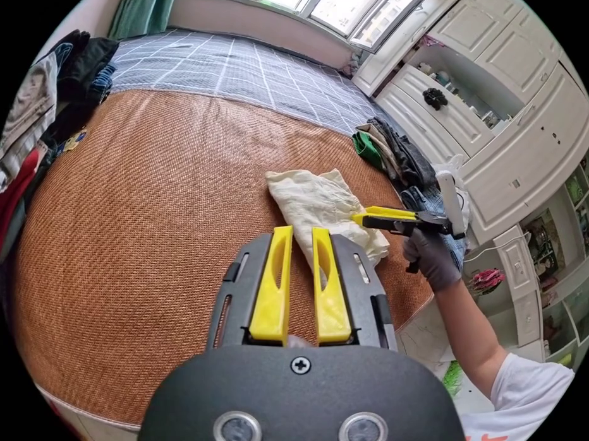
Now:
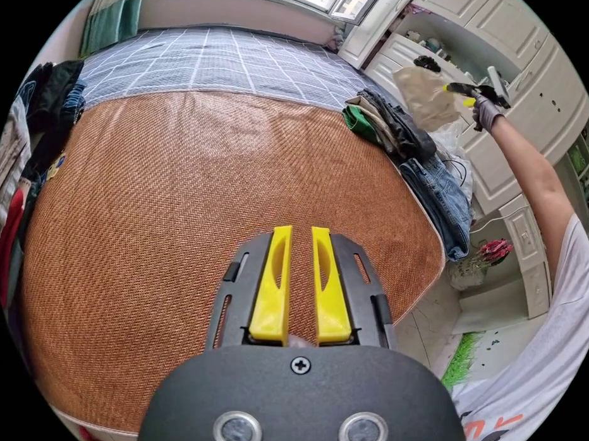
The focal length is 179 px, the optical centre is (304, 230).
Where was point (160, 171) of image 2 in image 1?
[183, 166]
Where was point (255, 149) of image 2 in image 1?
[272, 161]
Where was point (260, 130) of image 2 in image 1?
[278, 144]
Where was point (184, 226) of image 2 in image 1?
[202, 221]
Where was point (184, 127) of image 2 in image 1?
[209, 130]
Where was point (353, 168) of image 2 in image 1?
[358, 190]
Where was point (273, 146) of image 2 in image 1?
[289, 161]
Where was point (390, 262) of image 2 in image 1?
[387, 279]
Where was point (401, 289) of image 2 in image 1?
[395, 306]
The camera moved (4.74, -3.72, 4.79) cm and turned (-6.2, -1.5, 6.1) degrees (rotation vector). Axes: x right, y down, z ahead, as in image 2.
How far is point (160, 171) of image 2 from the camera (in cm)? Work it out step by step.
In image 1: (183, 166)
Lens distortion: too large to triangulate
Depth by eye ≈ 48.4 cm
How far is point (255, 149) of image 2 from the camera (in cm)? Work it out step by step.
In image 1: (272, 161)
Lens distortion: too large to triangulate
Depth by eye ≈ 71.9 cm
